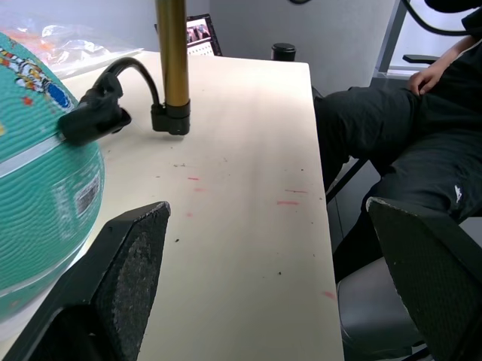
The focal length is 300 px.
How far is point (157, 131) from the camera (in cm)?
35.4
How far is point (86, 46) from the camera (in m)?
0.589
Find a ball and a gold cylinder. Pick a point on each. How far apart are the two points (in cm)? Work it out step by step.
Ball: at (50, 177), depth ≈ 12.9 cm
Gold cylinder: at (171, 10), depth ≈ 26.9 cm
Difference in the image plane ≈ 15.5 cm
Depth difference = 26.9 - 12.9 = 14.0 cm
Distance = sqrt(difference in the image plane^2 + depth difference^2) = sqrt(15.5^2 + 14.0^2) = 20.9 cm
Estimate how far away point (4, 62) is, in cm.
12.8
